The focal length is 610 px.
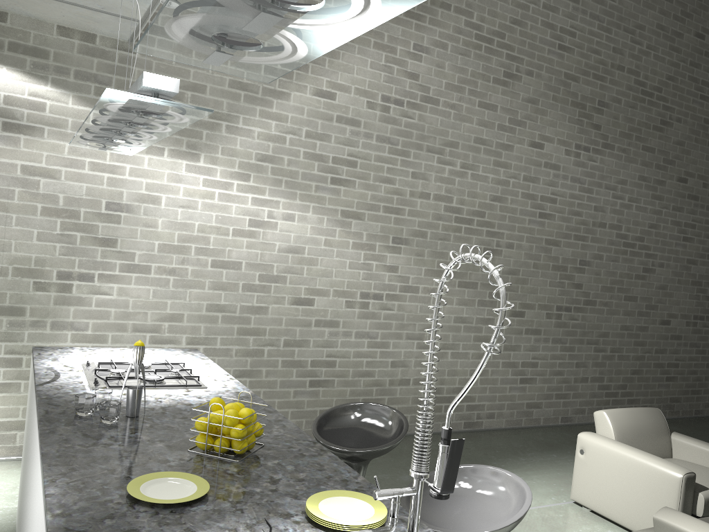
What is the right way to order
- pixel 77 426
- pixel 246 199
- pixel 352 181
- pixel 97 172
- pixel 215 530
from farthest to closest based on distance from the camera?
pixel 352 181
pixel 246 199
pixel 97 172
pixel 77 426
pixel 215 530

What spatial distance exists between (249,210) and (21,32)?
1.95 m

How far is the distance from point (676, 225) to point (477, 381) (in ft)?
11.3

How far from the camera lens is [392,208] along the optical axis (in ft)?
18.2

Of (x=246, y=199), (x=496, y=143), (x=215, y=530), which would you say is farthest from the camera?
(x=496, y=143)

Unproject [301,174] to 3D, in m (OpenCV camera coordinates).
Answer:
(-0.44, -0.76, 5.10)

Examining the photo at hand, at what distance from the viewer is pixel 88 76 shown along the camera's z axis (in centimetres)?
429

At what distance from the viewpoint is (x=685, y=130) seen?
7438 millimetres

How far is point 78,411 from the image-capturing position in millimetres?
2242

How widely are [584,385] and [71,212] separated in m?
5.55

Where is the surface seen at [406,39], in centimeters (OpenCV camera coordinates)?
(46, -202, 548)

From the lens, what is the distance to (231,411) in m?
1.98

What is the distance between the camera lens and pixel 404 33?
17.9 ft

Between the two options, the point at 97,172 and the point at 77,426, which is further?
the point at 97,172

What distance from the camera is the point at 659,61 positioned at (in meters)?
7.12

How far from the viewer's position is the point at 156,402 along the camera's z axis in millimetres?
2514

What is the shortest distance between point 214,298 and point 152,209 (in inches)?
32.7

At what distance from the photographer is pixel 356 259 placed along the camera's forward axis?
5.41 m

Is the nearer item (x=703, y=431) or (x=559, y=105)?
(x=559, y=105)

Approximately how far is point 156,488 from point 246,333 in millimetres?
3306

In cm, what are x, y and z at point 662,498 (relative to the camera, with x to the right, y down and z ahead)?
(195, 147, 389)

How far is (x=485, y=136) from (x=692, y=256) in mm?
3584
